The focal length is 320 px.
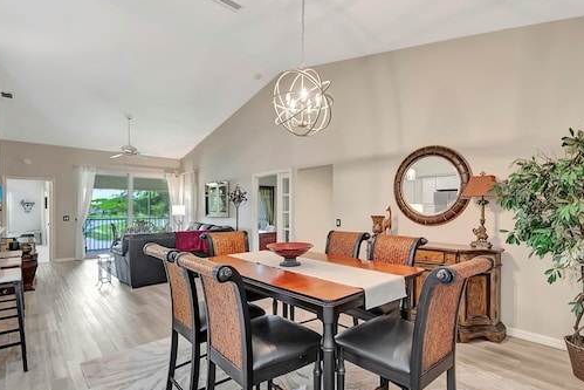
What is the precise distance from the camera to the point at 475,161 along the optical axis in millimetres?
3404

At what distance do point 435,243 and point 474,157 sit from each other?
3.35 ft

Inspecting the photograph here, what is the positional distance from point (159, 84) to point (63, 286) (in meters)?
3.63

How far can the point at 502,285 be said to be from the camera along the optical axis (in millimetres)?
3188

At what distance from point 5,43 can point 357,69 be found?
4.49 metres

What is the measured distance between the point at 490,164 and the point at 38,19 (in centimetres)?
517

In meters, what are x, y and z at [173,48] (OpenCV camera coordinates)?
(-1.60, -1.99, 4.58)

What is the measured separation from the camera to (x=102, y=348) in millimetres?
2998

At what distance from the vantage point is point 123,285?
17.5 ft

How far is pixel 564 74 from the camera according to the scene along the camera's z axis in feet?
9.51

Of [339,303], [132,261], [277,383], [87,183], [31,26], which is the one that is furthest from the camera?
[87,183]

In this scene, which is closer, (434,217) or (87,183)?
(434,217)

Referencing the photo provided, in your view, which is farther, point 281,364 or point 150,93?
point 150,93

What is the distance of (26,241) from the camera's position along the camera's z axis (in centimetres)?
659

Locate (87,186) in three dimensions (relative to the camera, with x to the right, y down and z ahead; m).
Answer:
(-5.04, -0.18, 8.24)

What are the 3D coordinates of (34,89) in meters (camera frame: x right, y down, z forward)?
(-4.16, -1.69, 5.51)

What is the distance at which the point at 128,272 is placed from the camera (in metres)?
5.19

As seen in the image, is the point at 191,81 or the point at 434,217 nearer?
the point at 434,217

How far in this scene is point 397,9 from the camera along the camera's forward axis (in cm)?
326

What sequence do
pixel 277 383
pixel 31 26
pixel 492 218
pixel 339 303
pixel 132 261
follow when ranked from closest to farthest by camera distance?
pixel 339 303 → pixel 277 383 → pixel 492 218 → pixel 31 26 → pixel 132 261

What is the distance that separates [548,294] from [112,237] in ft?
29.9

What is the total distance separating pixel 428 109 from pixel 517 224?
176 cm

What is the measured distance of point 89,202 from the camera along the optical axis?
8.29 meters
